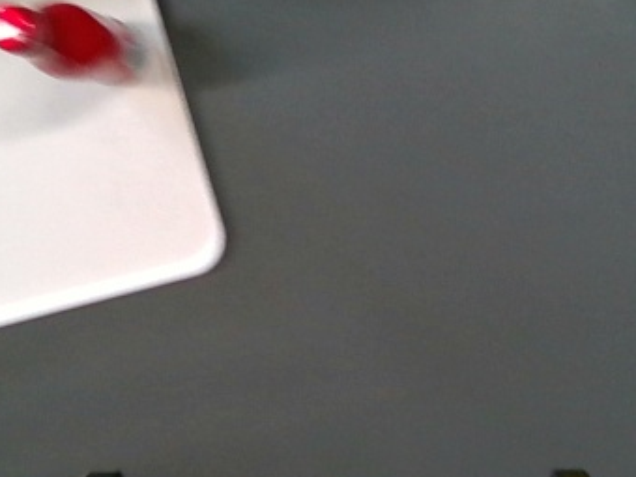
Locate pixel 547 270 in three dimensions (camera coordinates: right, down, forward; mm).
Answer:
(194, 27, 597)

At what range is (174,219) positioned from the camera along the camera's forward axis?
61.4cm

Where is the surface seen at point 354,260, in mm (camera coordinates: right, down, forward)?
(32, 19, 608)

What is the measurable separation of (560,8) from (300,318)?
0.33m

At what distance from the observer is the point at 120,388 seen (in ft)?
2.09

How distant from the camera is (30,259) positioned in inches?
24.73

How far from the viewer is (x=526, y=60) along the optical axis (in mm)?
573

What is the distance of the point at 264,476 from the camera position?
0.64 meters

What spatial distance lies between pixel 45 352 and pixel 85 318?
0.05 meters

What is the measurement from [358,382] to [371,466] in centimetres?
7.8

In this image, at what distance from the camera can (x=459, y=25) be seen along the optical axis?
0.57 meters

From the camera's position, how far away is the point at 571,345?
60.5cm

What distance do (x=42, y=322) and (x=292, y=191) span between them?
0.24 meters

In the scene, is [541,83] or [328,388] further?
[328,388]

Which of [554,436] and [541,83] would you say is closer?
[541,83]

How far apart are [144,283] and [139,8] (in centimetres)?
22.5

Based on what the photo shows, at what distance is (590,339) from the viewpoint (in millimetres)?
604

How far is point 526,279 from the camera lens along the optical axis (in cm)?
60.0

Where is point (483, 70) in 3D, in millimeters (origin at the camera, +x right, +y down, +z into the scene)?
(135, -137, 577)

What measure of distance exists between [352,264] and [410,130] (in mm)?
122
